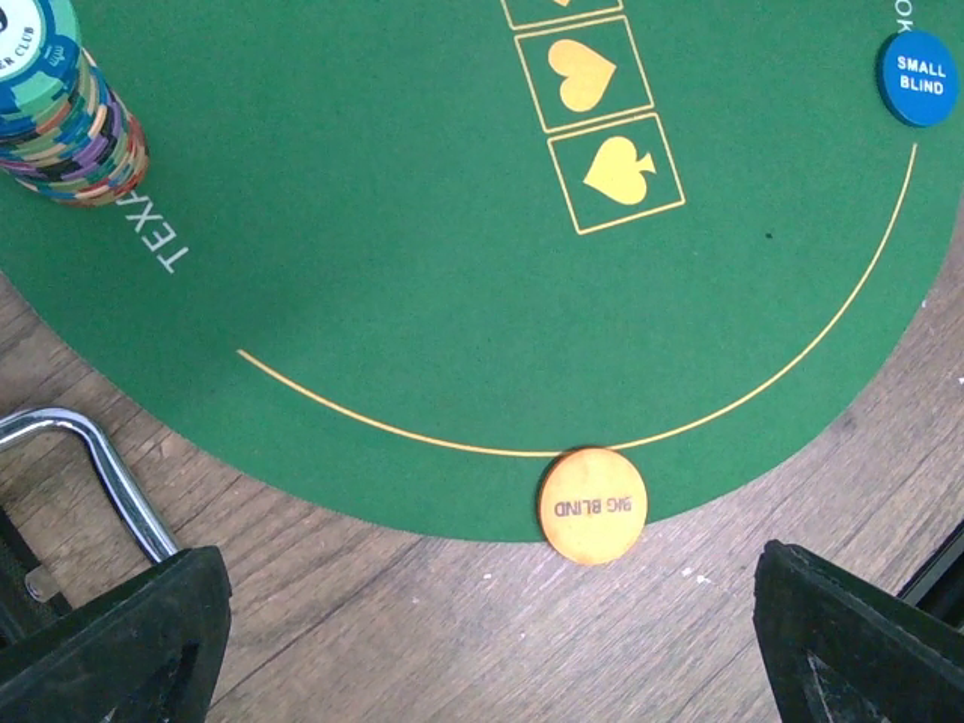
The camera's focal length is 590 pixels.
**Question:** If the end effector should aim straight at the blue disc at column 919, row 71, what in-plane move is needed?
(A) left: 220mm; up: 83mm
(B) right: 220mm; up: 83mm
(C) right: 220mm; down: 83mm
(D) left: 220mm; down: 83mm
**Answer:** (B)

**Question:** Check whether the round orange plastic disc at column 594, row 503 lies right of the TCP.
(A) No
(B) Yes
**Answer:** (B)

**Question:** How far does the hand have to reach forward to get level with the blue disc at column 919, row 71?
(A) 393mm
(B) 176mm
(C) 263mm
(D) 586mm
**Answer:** (C)

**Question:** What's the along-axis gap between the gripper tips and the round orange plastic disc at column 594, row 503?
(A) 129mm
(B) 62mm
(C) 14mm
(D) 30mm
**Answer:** (A)

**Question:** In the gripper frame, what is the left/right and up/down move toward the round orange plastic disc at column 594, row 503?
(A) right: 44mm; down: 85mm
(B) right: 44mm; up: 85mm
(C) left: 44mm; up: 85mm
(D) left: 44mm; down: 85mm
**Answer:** (A)

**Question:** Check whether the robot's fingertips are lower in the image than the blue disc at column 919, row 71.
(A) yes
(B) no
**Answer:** (A)

